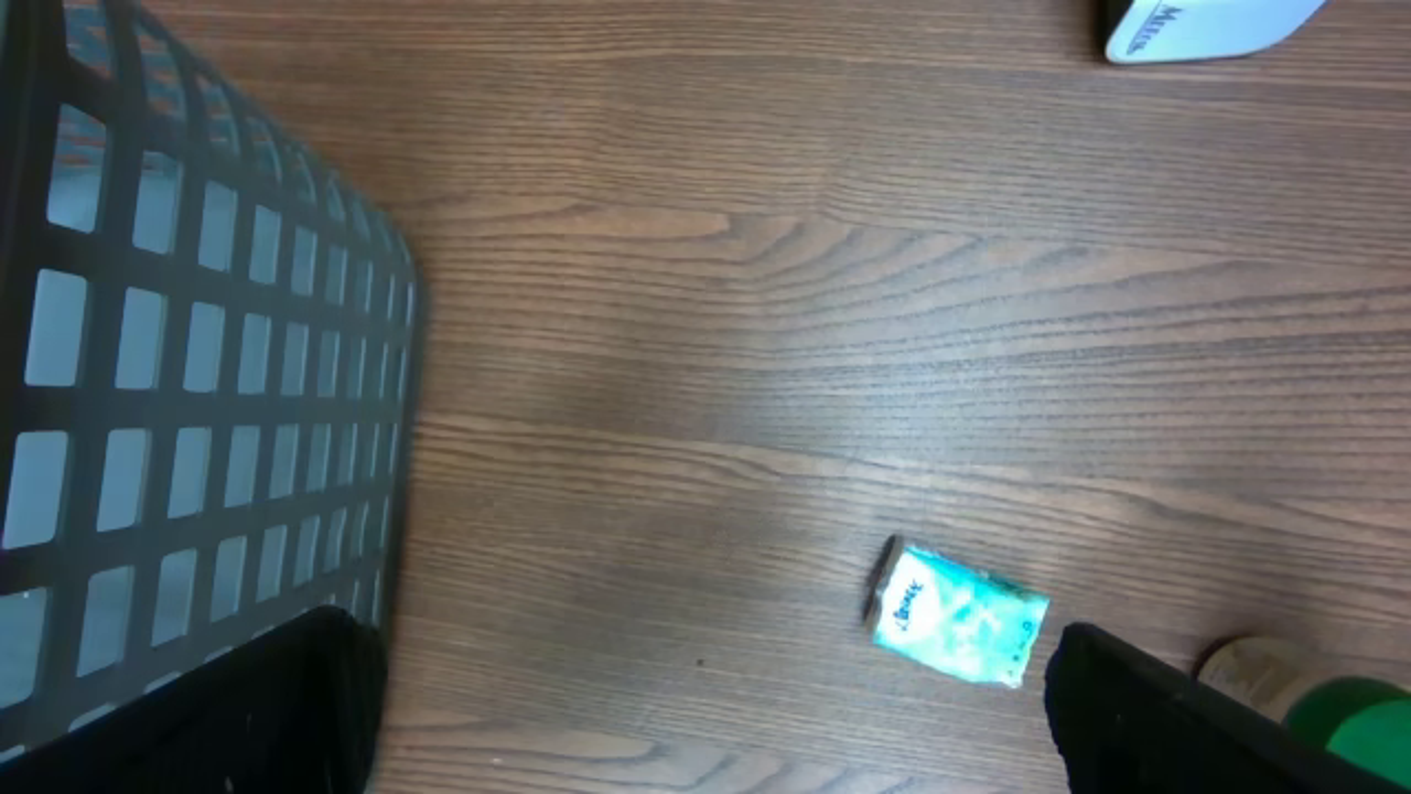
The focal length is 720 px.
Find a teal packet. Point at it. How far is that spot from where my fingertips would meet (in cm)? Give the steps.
Where the fingertips would meet: pixel (702, 652), depth ~ 9.5 cm
Teal packet: pixel (957, 618), depth ~ 34.3 cm
Forward = object depth - fingertip depth = 34.3 - 9.5 = 24.8 cm
Right of the fingertips ~ 12.0 cm
Down from the fingertips ~ 7.1 cm
Straight-line distance = sqrt(forward**2 + right**2 + down**2) = sqrt(24.8**2 + 12.0**2 + 7.1**2) = 28.5 cm
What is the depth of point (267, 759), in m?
0.078
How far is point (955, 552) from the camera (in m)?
0.371
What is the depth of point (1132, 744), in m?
0.077
